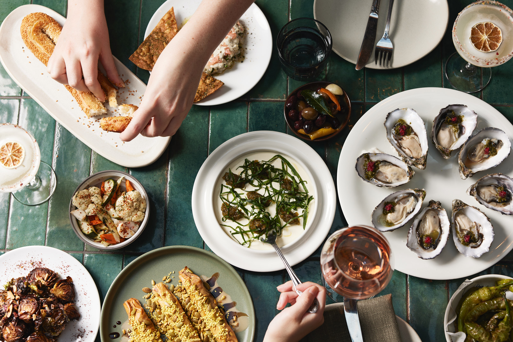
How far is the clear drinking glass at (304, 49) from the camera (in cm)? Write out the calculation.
Opposite edges: (304, 17), (304, 81)
Actual size ≈ 12.1 cm
Size in the image = 81 − 17 = 64 px
Focal length ≈ 560 px
Distance = focal length × actual size / size in the image = 560 × 12.1 / 64 = 105.9 cm
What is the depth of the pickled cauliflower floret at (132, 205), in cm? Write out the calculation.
Opposite edges: (132, 190), (132, 221)
Actual size ≈ 5.7 cm
Size in the image = 221 − 190 = 31 px
Distance = focal length × actual size / size in the image = 560 × 5.7 / 31 = 103.0 cm
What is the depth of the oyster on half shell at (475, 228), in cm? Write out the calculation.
Opposite edges: (473, 206), (473, 257)
Actual size ≈ 9.2 cm
Size in the image = 257 − 206 = 51 px
Distance = focal length × actual size / size in the image = 560 × 9.2 / 51 = 101.0 cm
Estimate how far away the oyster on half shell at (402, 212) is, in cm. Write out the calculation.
Opposite edges: (377, 229), (423, 189)
Actual size ≈ 11.3 cm
Size in the image = √((423 − 377)² + (229 − 189)²) = 61 px
Distance = focal length × actual size / size in the image = 560 × 11.3 / 61 = 103.7 cm
